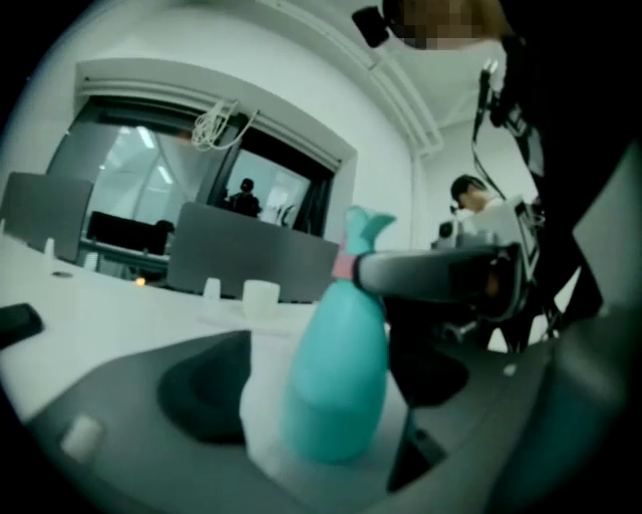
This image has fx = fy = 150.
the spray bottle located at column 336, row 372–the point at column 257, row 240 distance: 43 cm
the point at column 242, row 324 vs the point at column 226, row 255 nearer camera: the point at column 242, row 324
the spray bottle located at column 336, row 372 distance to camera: 7 cm
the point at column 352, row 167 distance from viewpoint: 95 cm
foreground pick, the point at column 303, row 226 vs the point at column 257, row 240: the point at column 257, row 240
